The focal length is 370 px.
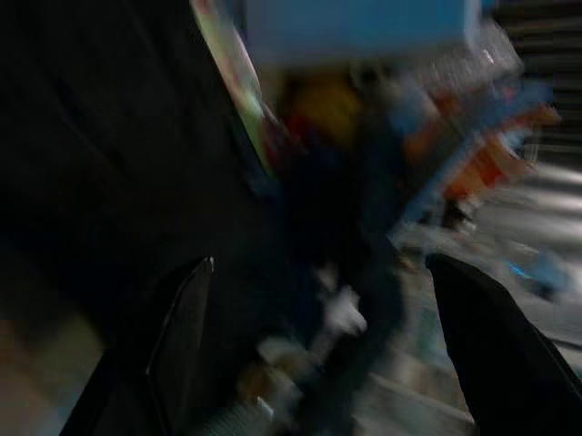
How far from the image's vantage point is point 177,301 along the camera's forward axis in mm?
81

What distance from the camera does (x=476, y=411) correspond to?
8.0 centimetres

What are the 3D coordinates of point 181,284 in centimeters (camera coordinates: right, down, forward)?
(-2.6, 1.7, 8.6)

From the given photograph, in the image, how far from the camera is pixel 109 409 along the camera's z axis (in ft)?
0.196

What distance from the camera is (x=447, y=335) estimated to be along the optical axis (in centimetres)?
9.4

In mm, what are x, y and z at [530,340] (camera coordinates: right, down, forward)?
(46, 24, 71)

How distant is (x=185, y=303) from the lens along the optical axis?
85mm

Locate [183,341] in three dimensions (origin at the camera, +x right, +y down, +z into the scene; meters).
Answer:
(-0.025, 0.029, 0.084)

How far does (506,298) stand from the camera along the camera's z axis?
3.18 inches

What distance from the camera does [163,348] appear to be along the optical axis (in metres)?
0.070

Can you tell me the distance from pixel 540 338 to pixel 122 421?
0.259ft

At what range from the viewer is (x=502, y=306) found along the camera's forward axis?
78 mm

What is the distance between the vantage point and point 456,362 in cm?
9.0
